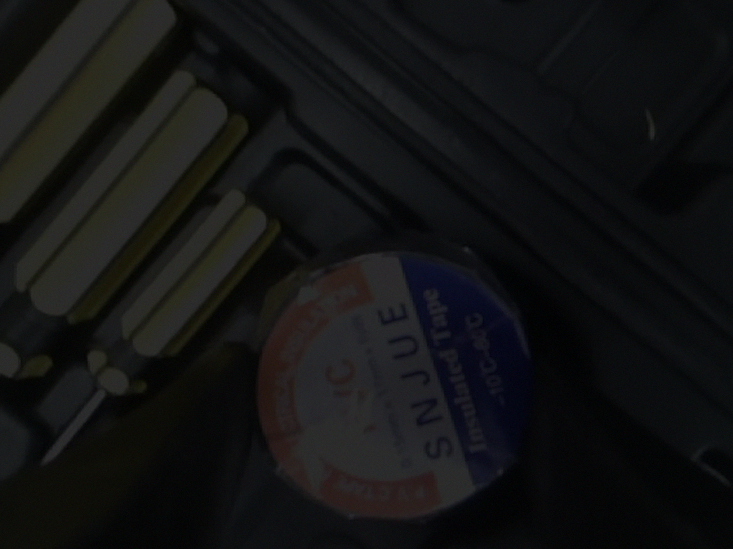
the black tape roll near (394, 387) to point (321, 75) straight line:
65 mm
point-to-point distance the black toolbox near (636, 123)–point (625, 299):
46 mm
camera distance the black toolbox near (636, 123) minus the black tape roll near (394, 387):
32 mm
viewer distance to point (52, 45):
140 mm
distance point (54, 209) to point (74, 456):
91 mm
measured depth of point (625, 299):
131 mm
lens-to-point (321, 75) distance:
131 mm
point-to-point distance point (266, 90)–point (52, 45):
47 mm
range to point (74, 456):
77 mm
